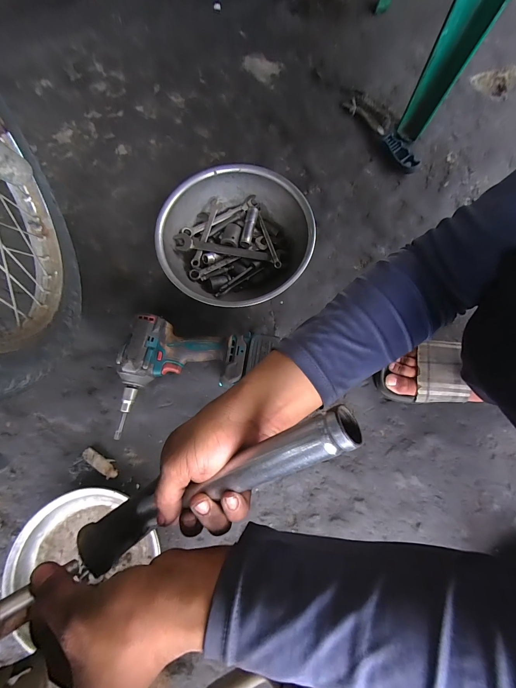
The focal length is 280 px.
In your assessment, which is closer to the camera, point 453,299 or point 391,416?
point 453,299

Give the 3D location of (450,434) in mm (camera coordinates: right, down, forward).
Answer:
(340, 160, 492)

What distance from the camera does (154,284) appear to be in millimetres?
536

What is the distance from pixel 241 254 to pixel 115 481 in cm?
44.7

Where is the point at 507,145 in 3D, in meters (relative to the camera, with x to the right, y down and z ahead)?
(0.564, -0.449, 0.630)

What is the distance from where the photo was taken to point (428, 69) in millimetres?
505

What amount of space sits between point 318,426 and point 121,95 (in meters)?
0.848

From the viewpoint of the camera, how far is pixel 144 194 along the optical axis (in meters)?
0.588

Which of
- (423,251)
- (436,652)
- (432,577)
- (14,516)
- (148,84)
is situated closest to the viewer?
(436,652)

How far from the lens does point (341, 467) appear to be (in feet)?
1.566

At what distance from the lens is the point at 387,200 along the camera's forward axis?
603mm

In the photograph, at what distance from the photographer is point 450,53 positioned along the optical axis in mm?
491

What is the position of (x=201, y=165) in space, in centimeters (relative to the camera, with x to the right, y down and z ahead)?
(-12.5, -39.5, 61.5)

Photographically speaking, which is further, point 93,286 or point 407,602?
point 93,286

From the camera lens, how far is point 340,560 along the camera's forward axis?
19.4cm

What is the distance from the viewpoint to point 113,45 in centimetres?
68.4

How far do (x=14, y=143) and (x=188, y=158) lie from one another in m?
0.307

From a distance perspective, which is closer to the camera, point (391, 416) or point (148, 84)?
point (391, 416)

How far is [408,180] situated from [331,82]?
32.6 cm

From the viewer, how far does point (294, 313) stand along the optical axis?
20.80 inches

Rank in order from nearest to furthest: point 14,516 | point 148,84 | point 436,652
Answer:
point 436,652 → point 14,516 → point 148,84

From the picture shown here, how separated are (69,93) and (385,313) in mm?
891

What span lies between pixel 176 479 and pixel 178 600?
2.74 inches
